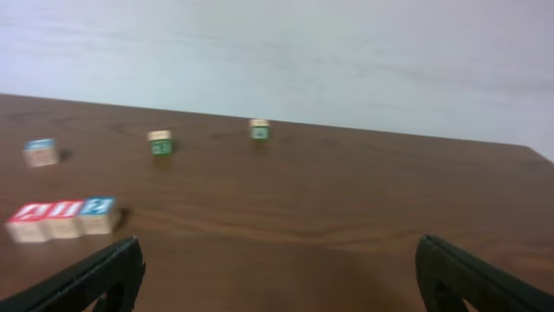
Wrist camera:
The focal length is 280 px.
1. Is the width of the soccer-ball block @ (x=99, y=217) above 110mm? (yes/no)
No
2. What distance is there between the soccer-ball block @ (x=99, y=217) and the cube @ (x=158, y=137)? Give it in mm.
180mm
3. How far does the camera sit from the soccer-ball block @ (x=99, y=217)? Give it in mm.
303mm
